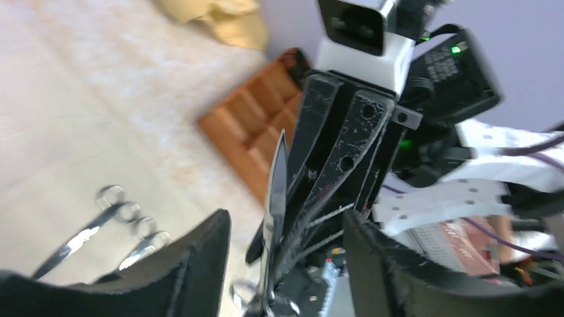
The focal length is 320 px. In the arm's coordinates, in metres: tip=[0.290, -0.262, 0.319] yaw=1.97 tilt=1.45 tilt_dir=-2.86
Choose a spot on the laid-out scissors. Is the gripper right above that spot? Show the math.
Laid-out scissors: pixel (154, 238)
Going straight down, the gripper lands at: (84, 297)
Error right in the image ≈ 0.059 m
Error up in the image ≈ 0.079 m
Image right, in the arm's axes = (cos(yaw), sin(yaw)) = (cos(1.97), sin(1.97)) = (-0.389, 0.921)
Image up, in the arm's axes = (-sin(yaw), cos(yaw)) = (-0.921, -0.389)
Move = error right · image right + error up · image up = 0.059 · (-0.389, 0.921) + 0.079 · (-0.921, -0.389) = (-0.096, 0.024) m
Target = tip + move = (0.290, -0.262) + (-0.096, 0.024) = (0.194, -0.238) m
Distance to move = √((-0.096)² + 0.024²) = 0.099 m
Lined up (within 0.02 m)? 0.099 ≥ 0.02, so no
